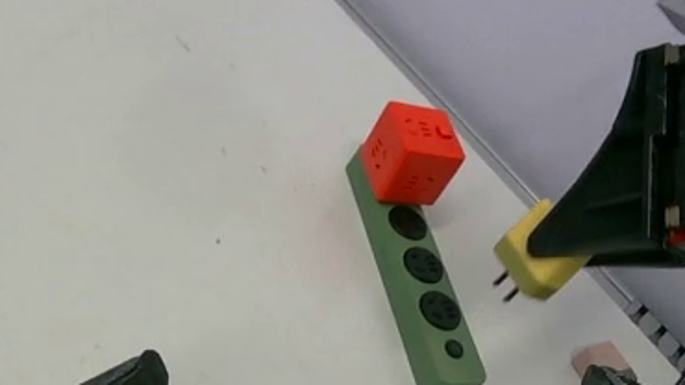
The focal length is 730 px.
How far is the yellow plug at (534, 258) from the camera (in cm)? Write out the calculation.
True size ≈ 4.4 cm
Opposite edges: (508, 232), (561, 285)
Size in pixels = sqrt((561 - 508)^2 + (285 - 232)^2) = 75 px
Distance from the camera = focal length * true size / size in pixels = 730 * 4.4 / 75 = 42.8 cm
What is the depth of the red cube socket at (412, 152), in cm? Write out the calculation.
True size ≈ 8.9 cm
Opposite edges: (384, 201), (438, 110)
Size in pixels = sqrt((438 - 384)^2 + (201 - 110)^2) = 106 px
Distance from the camera = focal length * true size / size in pixels = 730 * 8.9 / 106 = 61.3 cm
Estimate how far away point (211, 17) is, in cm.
70.8
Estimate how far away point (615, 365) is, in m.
0.647
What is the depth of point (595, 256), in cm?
40.1
